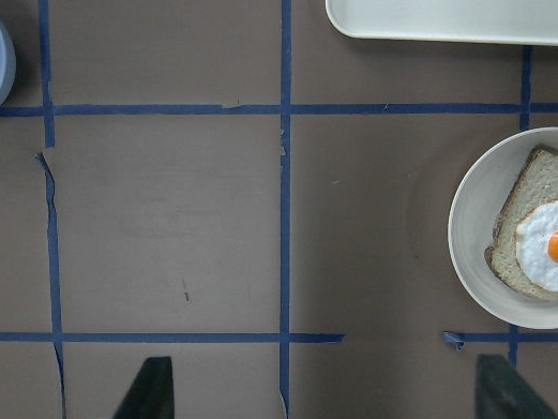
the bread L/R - Right
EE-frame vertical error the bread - Up by 1.4 inches
